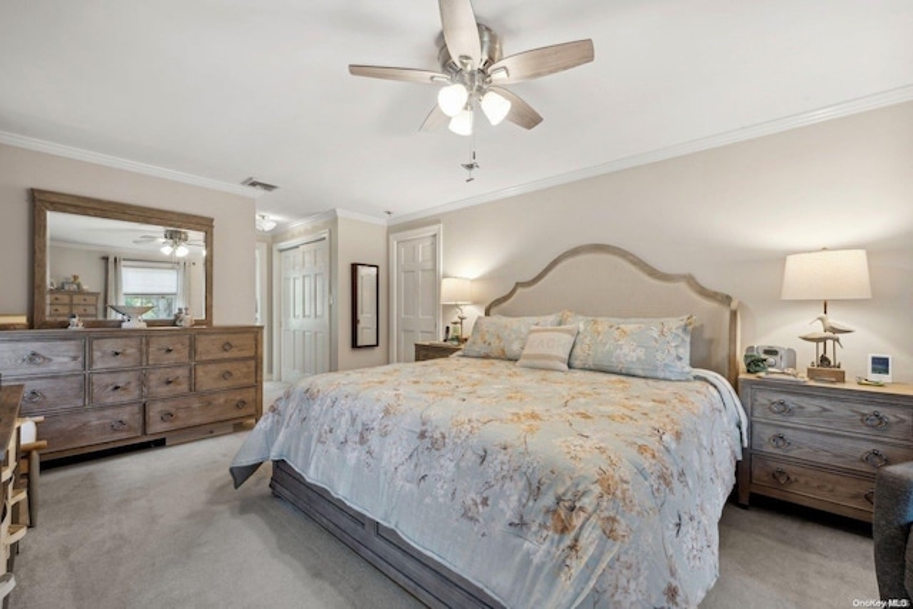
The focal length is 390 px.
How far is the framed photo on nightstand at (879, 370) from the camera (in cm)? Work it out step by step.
Edges: (879, 354), (879, 382)
Actual span ≈ 15.5 cm
Span in pixels = 382 - 354 = 28 px
Distance from the camera = focal length · actual span / span in pixels = 390 · 15.5 / 28 = 215.9 cm
